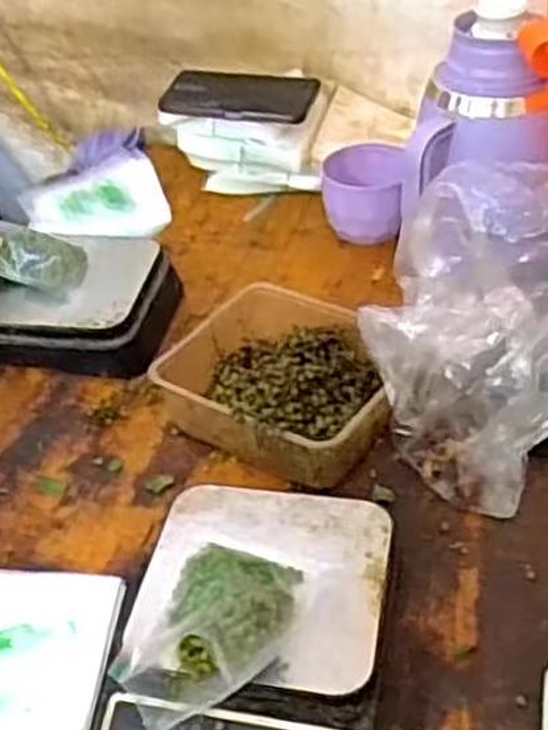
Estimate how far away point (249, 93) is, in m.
0.961
